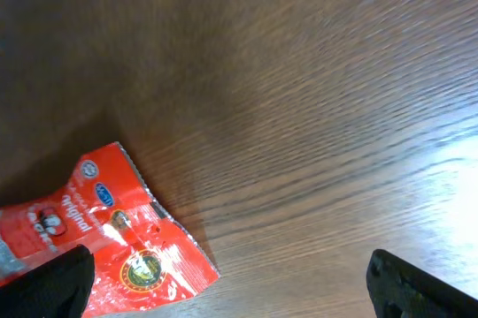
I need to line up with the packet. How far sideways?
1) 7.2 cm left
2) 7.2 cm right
1)
